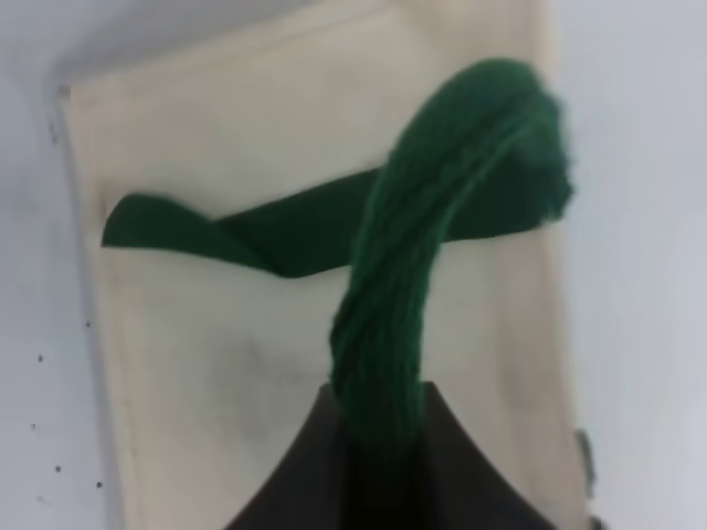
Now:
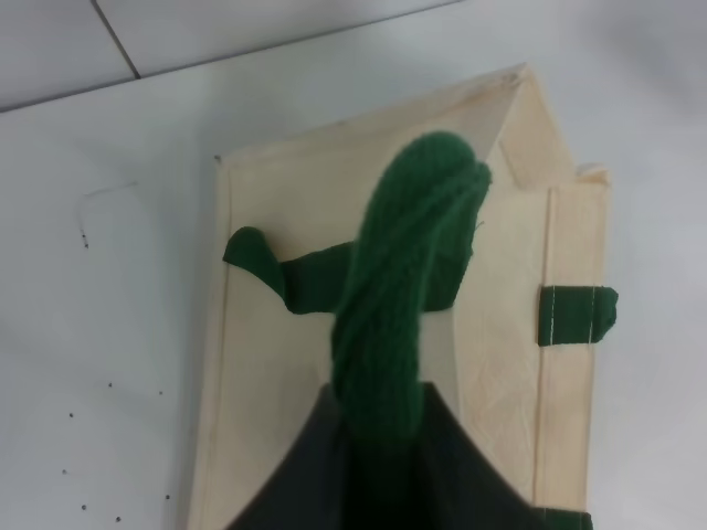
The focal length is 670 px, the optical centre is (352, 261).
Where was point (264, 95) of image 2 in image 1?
out of view
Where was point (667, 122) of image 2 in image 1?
out of view
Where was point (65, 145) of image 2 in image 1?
out of view
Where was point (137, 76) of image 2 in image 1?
out of view
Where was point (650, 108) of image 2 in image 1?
out of view
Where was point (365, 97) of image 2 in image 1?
out of view
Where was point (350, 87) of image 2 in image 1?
out of view
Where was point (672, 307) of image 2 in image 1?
out of view
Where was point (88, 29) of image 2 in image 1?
out of view
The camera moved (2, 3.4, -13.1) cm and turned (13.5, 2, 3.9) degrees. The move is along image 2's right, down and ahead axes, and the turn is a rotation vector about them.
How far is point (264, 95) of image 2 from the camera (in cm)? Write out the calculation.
Match in image 1: out of view, so can't triangulate
Depth by eye ~ 49.9 cm
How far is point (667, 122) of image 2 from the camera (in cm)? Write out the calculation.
Match in image 1: out of view, so can't triangulate
Depth by eye ~ 48.4 cm
